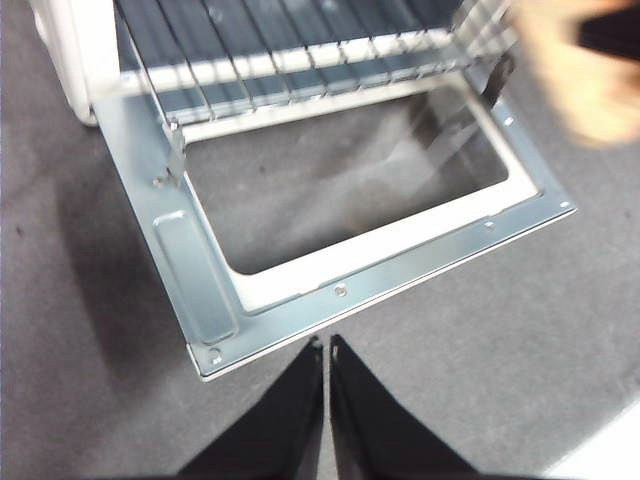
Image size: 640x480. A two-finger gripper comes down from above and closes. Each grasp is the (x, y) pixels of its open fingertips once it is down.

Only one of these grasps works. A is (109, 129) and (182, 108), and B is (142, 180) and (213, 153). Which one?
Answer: B

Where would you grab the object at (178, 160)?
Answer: [[149, 167], [202, 156]]

